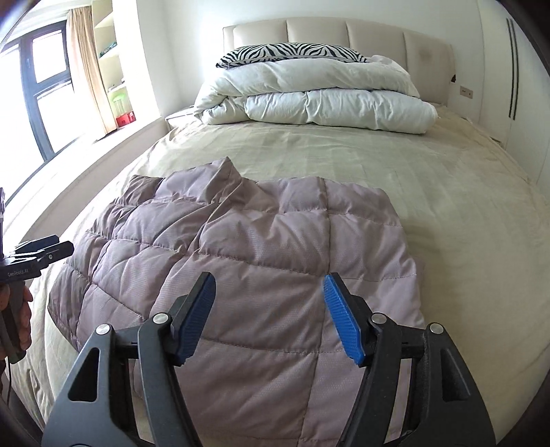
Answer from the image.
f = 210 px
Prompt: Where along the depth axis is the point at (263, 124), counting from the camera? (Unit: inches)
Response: The camera sees the point at (263, 124) at a depth of 30.9 inches.

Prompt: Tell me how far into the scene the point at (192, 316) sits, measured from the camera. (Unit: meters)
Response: The range from the camera to the point at (192, 316) is 0.082 meters.

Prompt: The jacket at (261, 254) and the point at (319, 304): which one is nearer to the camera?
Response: Between the jacket at (261, 254) and the point at (319, 304), the one that comes first in depth is the point at (319, 304).

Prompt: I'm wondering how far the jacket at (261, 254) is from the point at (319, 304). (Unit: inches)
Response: The estimated distance from the jacket at (261, 254) to the point at (319, 304) is 2.8 inches.

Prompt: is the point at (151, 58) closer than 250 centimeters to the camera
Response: Yes.

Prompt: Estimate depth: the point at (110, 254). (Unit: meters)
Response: In this image, the depth of the point at (110, 254) is roughly 0.218 meters.

